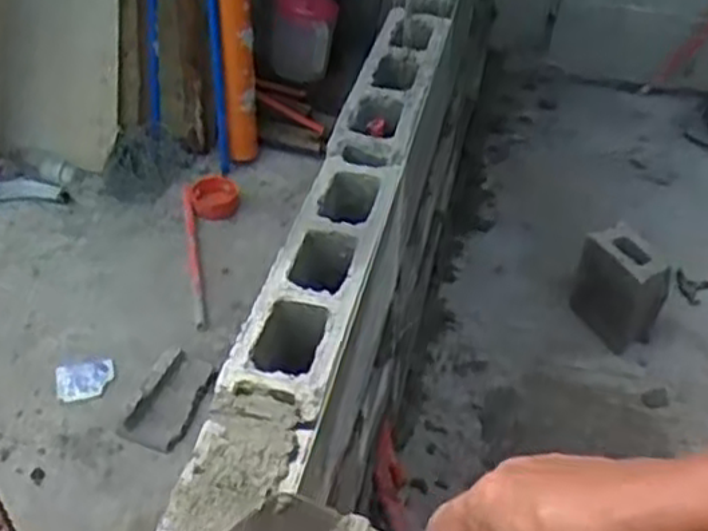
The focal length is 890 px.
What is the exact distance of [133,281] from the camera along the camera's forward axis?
2.012 meters

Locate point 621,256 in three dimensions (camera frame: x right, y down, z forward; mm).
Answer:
(534, -19, 1739)

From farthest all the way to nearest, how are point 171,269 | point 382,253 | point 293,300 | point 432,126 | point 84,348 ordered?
point 171,269 > point 84,348 > point 432,126 > point 382,253 > point 293,300

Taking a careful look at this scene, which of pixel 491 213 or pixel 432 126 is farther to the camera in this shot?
pixel 491 213

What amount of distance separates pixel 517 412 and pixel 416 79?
2.509ft

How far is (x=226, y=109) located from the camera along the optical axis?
230.7cm

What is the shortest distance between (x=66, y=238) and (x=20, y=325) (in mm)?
320

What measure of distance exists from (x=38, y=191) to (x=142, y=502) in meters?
0.961

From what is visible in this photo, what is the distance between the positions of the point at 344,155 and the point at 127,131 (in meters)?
1.315

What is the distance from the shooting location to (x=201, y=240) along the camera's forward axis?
2.102 metres

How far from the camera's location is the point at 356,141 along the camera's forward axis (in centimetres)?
112.5

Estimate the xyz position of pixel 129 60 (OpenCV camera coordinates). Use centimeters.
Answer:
(-55.0, -50.3, 224.1)

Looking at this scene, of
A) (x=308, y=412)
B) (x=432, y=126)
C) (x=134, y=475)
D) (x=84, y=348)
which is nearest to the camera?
(x=308, y=412)

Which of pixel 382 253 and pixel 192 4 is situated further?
pixel 192 4

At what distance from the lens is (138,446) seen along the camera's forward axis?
5.340 feet

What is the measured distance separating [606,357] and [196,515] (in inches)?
50.99

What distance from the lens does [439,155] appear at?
1.391 meters

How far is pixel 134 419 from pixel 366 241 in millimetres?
857

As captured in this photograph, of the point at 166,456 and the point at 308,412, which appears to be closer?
the point at 308,412

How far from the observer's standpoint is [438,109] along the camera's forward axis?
1.327 metres

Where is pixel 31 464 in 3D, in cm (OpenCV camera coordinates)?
(-56.4, 35.1, 159.1)

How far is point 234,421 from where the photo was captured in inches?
30.33

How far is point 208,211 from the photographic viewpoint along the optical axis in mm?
2170
